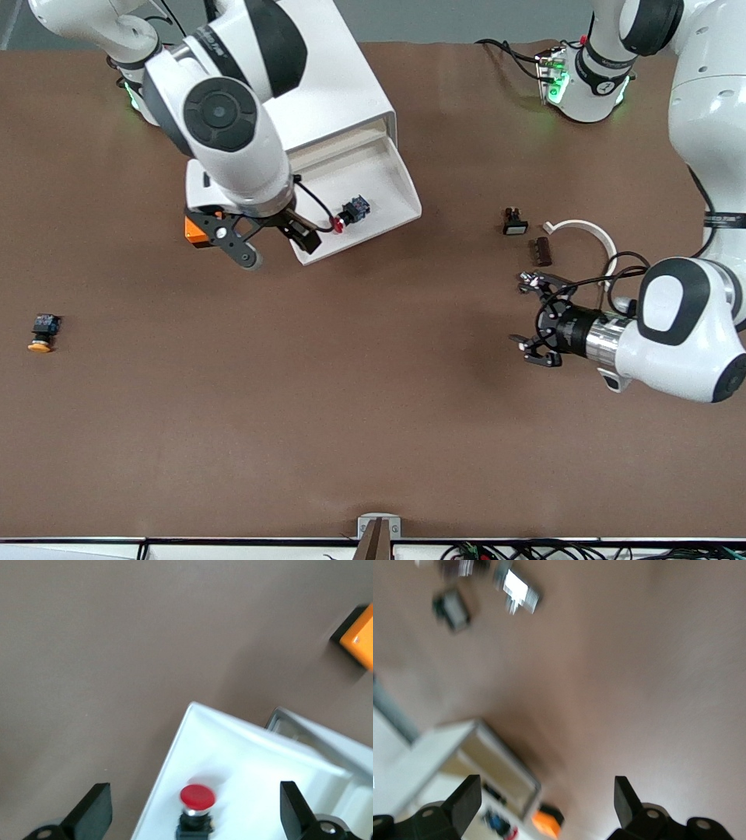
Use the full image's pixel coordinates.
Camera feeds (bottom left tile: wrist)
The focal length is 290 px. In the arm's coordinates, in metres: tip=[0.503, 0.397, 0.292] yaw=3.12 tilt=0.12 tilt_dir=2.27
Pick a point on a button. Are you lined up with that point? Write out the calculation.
Button: pixel (197, 798)
Spot straight below the gripper: (191, 713)
Error right in the picture ~ 0.003 m
Error up in the picture ~ -0.086 m
Picture right, in the arm's axes = (cos(yaw), sin(yaw)) = (cos(3.12), sin(3.12)) = (-1.000, 0.022)
Picture up, in the arm's axes = (-sin(yaw), cos(yaw)) = (-0.022, -1.000)
Move = error right * picture right + error up * picture up = 0.003 * (-1.000, 0.022) + (-0.086) * (-0.022, -1.000) = (-0.001, 0.086) m
Goal = tip + move = (0.503, 0.397) + (-0.001, 0.086) = (0.502, 0.483) m
Distance to move = sqrt((-0.001)**2 + 0.086**2) = 0.086 m
Lined up (within 0.02 m)? 0.086 >= 0.02, so no
